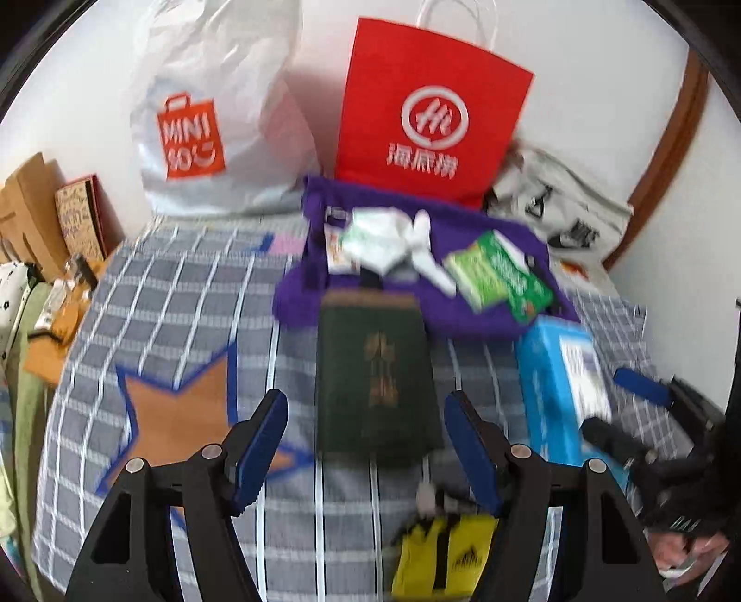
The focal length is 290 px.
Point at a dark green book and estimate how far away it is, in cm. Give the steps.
Pixel: (378, 375)
Edges: (316, 374), (432, 374)
Size in the image = 432 - 316 = 116 px
Real size ~ 7.7 cm
Depth = focal length * real size / size in the image = 290 * 7.7 / 116 = 19.2 cm
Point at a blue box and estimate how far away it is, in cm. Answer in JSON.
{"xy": [555, 389], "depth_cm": 20.9}
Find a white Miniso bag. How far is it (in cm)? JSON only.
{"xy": [208, 121], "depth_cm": 19.5}
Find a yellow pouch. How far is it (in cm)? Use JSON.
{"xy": [440, 556], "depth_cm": 14.4}
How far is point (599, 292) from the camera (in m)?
0.424
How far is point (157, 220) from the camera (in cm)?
30.1
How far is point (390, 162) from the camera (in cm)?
33.8
